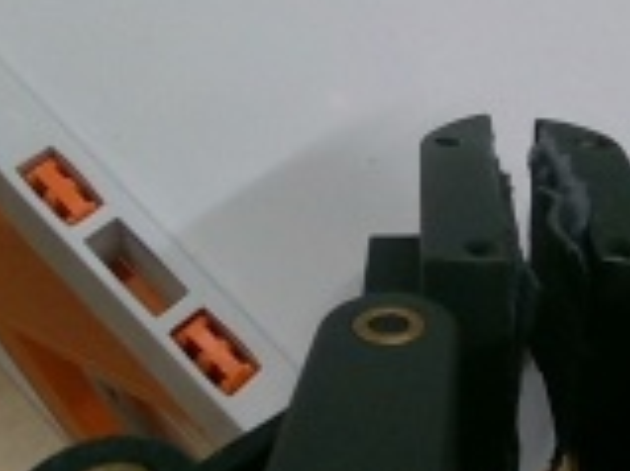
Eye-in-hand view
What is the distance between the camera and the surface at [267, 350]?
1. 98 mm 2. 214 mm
1
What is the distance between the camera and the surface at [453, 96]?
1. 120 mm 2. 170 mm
1
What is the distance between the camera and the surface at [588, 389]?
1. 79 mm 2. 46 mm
1
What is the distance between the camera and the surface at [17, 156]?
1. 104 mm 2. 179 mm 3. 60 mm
1
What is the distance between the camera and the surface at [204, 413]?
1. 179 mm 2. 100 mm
2
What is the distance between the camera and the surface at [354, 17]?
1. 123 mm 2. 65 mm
1
